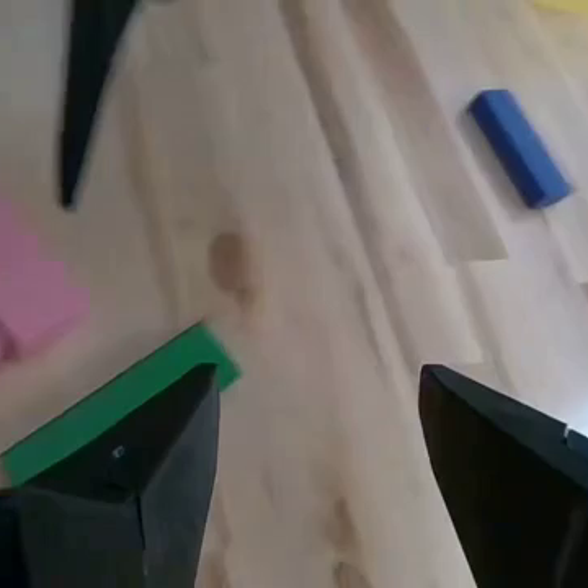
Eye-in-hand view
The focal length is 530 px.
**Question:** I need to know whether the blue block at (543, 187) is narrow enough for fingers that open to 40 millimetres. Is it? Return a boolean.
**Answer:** True

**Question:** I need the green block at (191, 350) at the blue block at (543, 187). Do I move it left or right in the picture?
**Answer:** Right.

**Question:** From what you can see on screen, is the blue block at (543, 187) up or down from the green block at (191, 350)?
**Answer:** Up.

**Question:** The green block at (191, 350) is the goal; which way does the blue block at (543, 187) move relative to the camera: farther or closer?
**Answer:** Closer.

